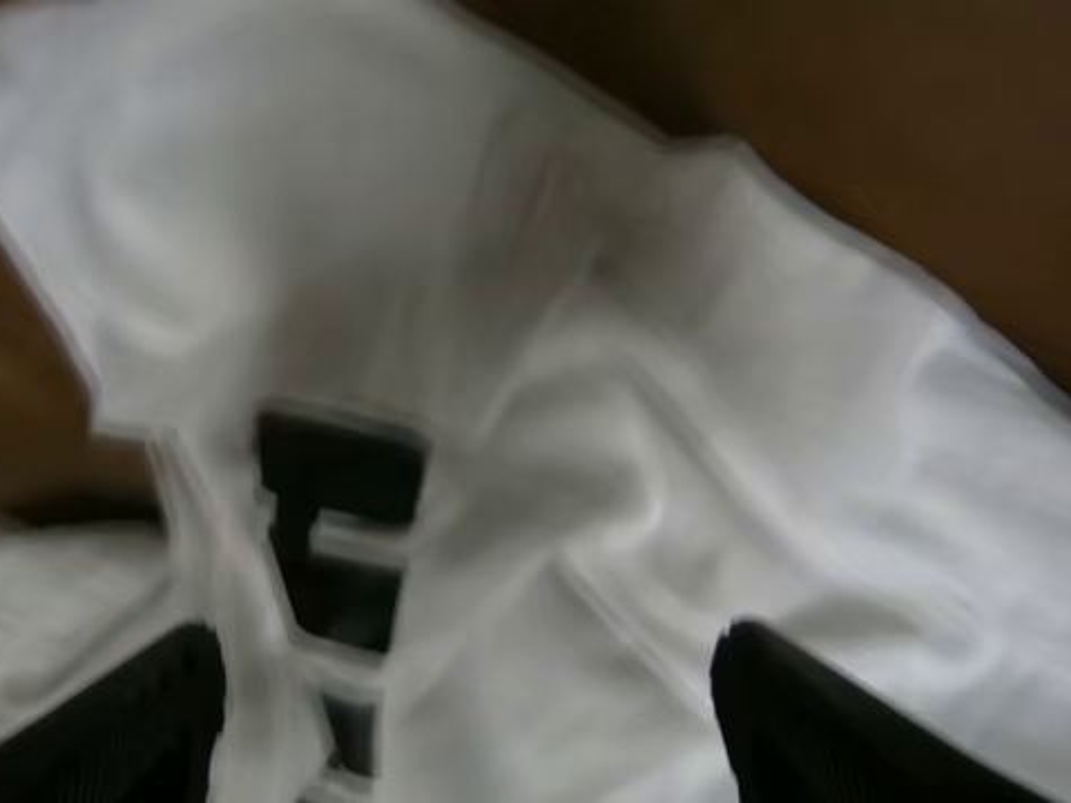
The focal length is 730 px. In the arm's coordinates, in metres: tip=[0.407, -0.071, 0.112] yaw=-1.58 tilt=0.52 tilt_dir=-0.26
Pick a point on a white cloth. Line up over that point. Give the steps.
White cloth: pixel (320, 210)
Spot straight below the gripper: (411, 536)
Offset right in the picture ≈ -0.028 m
Offset up in the picture ≈ 0.095 m
Picture right, in the arm's axes = (cos(yaw), sin(yaw)) = (cos(-1.58), sin(-1.58)) = (-0.009, -1.000)
Picture up, in the arm's axes = (-sin(yaw), cos(yaw)) = (1.000, -0.009)
Move = offset right · picture right + offset up · picture up = -0.028 · (-0.009, -1.000) + 0.095 · (1.000, -0.009) = (0.095, 0.027) m
New position = tip + move = (0.407, -0.071) + (0.095, 0.027) = (0.502, -0.044) m
Distance to move = √(0.095² + 0.027²) = 0.099 m
Lined up before the move (within 0.02 m)? 0.099 ≥ 0.02, so no
